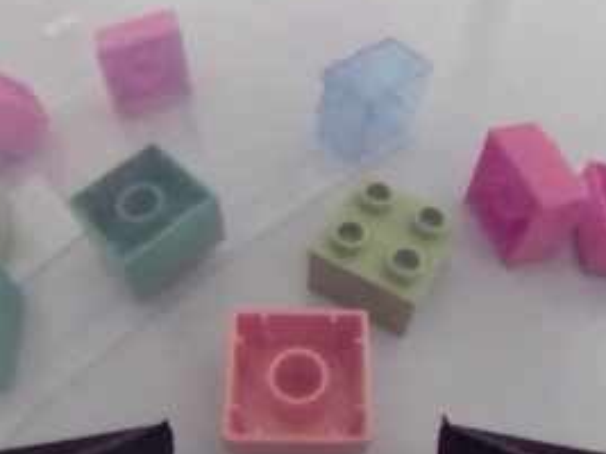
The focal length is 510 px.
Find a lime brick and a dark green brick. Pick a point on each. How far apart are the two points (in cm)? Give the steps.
Lime brick: pixel (382, 253), depth: about 13.0 cm
Dark green brick: pixel (146, 214), depth: about 13.5 cm
Offset in the image plane: about 6.4 cm
Depth offset = 13.5 - 13.0 = 0.5 cm
Distance = sqrt(offset in the image plane^2 + depth offset^2) = sqrt(6.4^2 + 0.5^2) = 6.4 cm
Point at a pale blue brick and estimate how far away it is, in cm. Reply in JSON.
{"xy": [375, 91], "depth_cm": 14.6}
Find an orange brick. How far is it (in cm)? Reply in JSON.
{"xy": [296, 377], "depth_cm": 11.6}
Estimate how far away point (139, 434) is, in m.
0.088
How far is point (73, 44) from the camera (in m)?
0.216
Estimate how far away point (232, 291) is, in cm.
14.7
